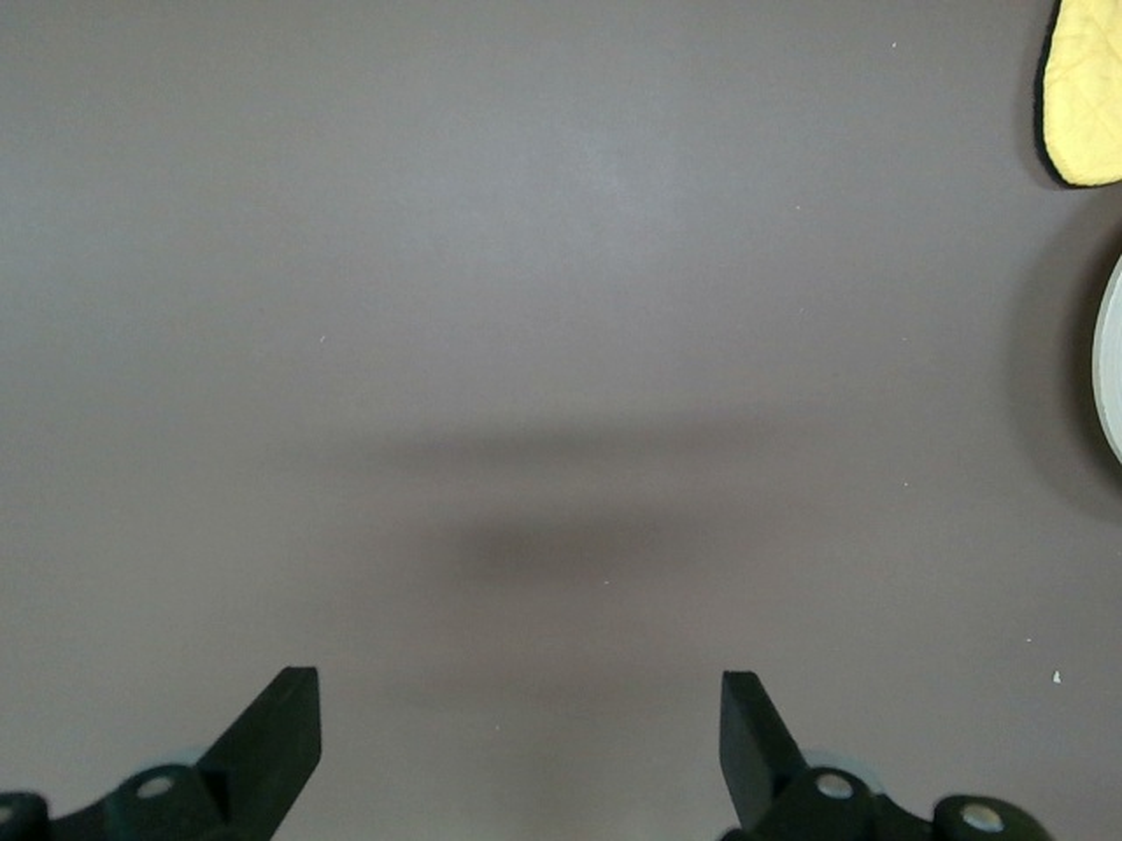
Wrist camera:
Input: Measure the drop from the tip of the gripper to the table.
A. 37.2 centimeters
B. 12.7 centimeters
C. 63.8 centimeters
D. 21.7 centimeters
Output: A
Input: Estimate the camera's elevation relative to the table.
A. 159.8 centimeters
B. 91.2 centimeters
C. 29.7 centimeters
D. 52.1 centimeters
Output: D
